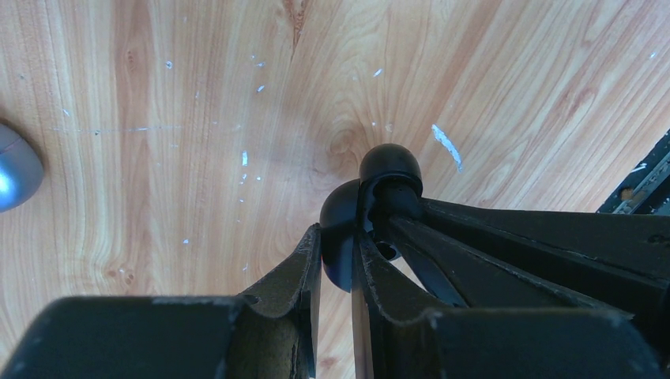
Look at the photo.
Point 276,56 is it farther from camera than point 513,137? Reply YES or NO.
NO

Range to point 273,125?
It's roughly 168 millimetres from the lens.

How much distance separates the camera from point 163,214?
Maybe 193 millimetres.

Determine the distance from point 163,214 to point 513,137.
It's about 196 millimetres.

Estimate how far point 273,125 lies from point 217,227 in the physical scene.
roughly 75 millimetres

